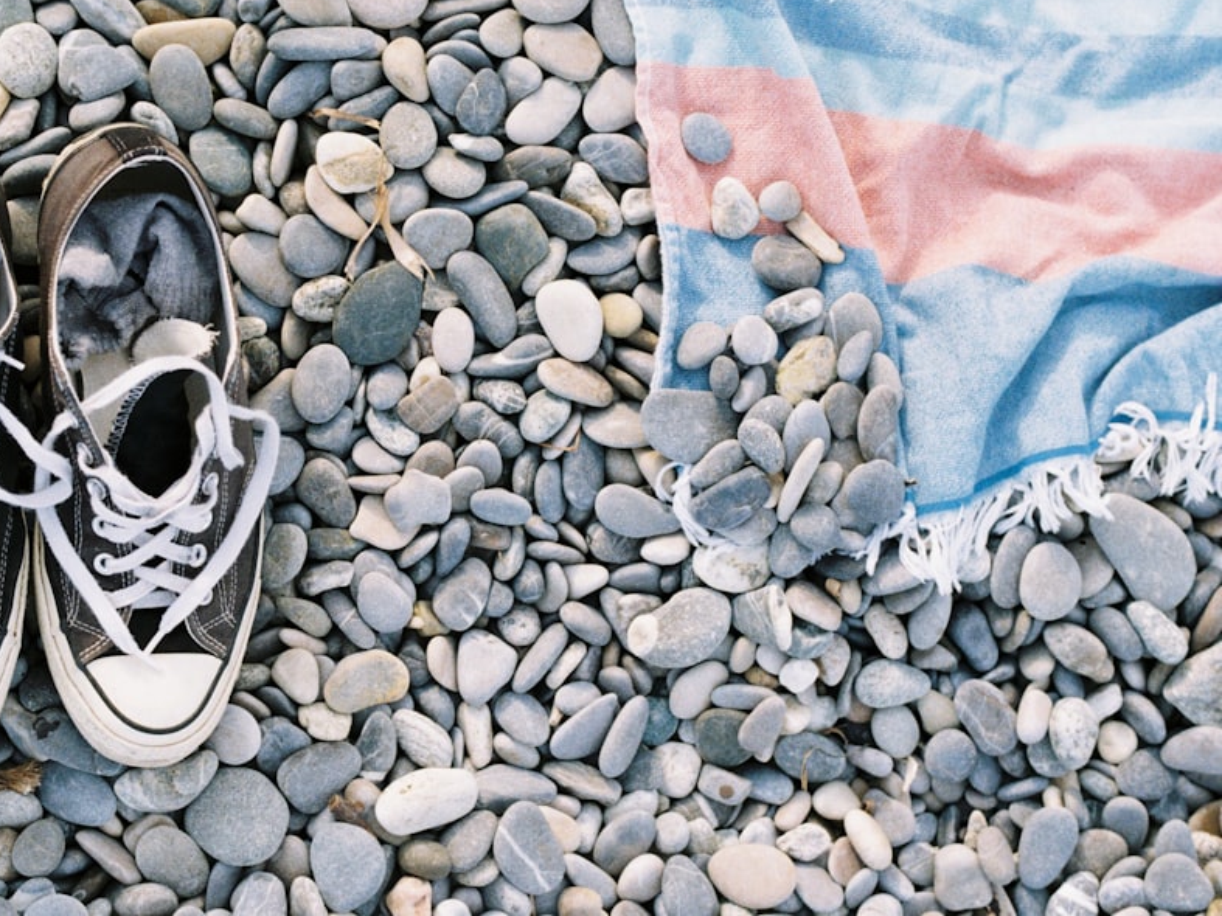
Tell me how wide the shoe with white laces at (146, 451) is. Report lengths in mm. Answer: ~109mm
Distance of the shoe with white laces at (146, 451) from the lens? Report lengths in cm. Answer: ~95.8cm
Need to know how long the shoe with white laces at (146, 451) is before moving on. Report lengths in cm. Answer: ~29.1cm
